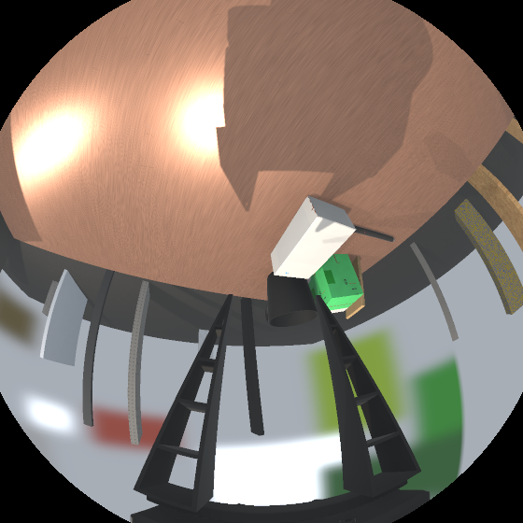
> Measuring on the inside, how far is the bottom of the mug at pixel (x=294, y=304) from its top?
6.8 centimeters.
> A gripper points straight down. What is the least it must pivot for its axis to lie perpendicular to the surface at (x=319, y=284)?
90 deg.
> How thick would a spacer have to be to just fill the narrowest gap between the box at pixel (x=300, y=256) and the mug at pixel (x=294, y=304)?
1.6 centimeters.
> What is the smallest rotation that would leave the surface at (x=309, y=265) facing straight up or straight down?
0 deg.
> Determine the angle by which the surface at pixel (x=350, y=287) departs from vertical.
0 deg.
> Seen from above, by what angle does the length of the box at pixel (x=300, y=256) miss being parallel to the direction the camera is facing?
24 deg.
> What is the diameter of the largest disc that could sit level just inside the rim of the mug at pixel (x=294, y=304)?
6.9 centimeters.
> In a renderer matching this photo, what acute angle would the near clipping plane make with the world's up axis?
36 deg.
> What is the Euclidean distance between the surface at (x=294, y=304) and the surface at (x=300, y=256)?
6.8 centimeters.
